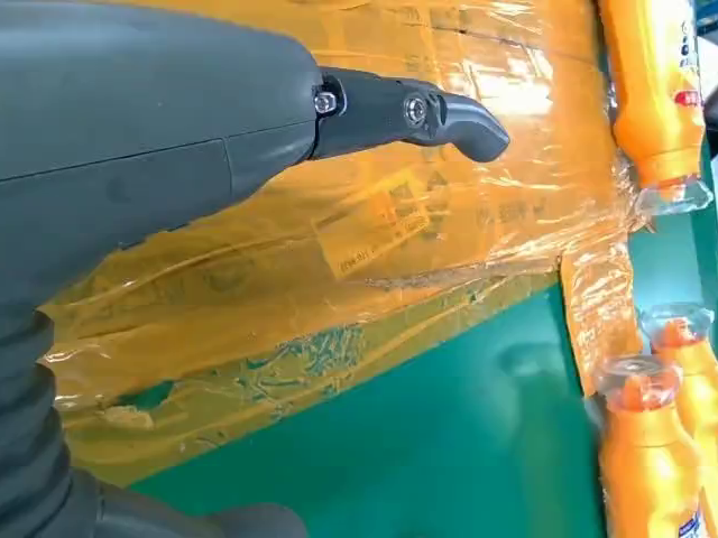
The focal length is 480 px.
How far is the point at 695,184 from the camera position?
0.400 metres

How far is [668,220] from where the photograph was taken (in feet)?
1.685

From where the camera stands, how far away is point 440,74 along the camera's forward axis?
0.280 m

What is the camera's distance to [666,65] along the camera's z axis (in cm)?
38.2

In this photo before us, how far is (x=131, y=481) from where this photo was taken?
170 millimetres

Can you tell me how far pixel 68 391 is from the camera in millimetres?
159

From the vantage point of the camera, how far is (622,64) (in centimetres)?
39.8
